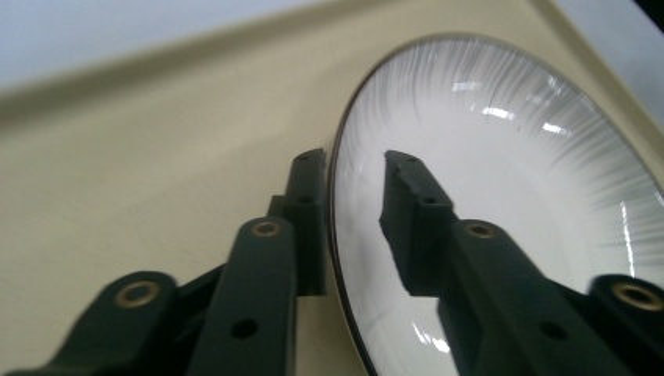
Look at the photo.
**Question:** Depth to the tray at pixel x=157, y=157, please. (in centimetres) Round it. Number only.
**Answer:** 11

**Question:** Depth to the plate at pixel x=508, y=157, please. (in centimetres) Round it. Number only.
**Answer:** 18

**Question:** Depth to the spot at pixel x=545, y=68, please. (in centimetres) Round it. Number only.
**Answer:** 18

